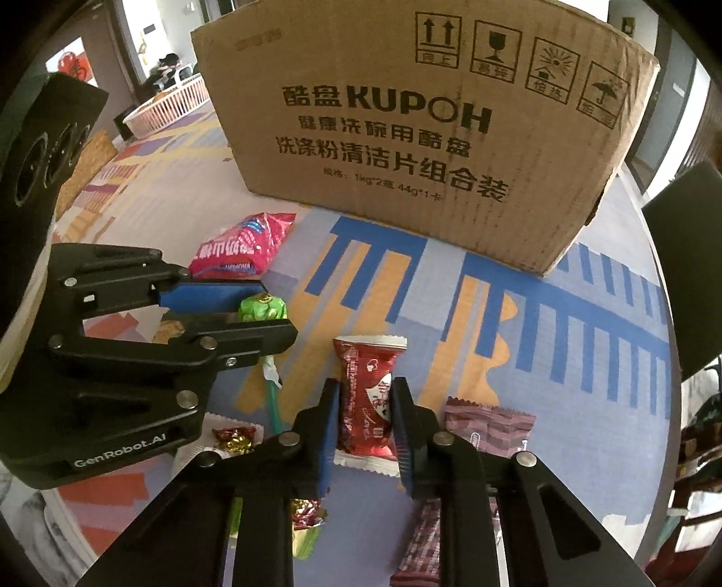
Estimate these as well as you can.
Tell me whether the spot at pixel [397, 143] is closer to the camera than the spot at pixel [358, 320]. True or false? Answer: true
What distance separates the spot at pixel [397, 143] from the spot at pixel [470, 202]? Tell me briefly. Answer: I get 4.8 cm.
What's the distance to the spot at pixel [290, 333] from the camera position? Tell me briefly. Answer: About 12.6 cm from the camera.
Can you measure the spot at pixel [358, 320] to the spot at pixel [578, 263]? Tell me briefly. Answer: I get 16.3 cm.
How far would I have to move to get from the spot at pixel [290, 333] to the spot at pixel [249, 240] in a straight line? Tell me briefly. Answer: Roughly 5.6 cm.
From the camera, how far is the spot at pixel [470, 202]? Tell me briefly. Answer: The camera is 12.8 cm from the spot at pixel [470, 202].
